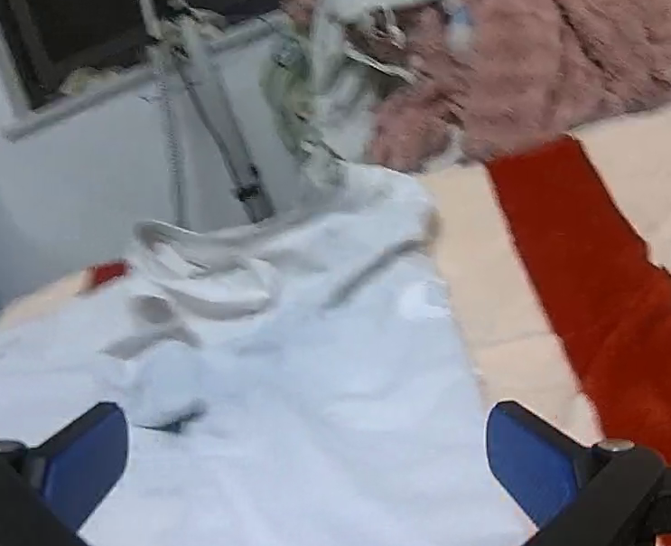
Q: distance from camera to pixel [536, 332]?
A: It's roughly 0.384 meters from the lens.
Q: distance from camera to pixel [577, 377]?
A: It's roughly 0.336 meters from the lens.
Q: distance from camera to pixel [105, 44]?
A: It's roughly 1.728 meters from the lens.
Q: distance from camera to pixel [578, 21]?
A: It's roughly 1.020 meters from the lens.
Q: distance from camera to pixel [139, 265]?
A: It's roughly 0.571 meters from the lens.
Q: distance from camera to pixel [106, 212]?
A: It's roughly 1.773 meters from the lens.
